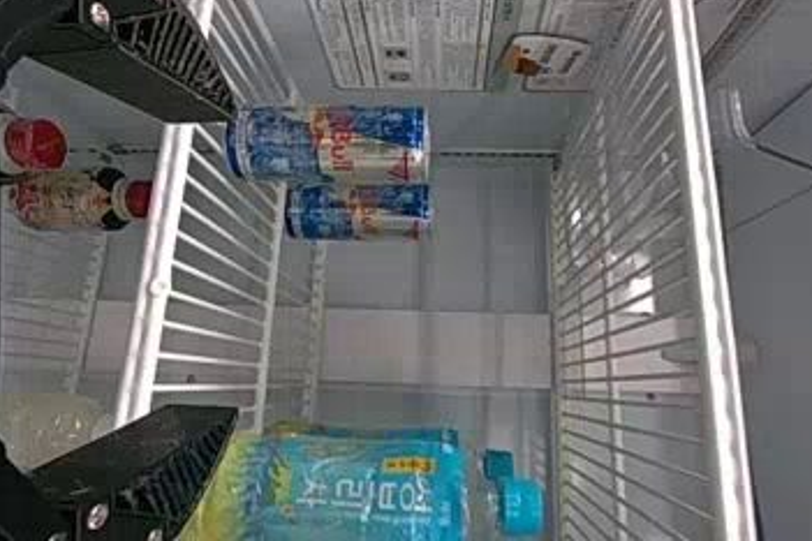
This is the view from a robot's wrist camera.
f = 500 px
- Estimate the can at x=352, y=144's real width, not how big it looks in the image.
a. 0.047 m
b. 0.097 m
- a
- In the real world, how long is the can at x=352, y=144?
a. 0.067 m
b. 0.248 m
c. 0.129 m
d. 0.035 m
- c
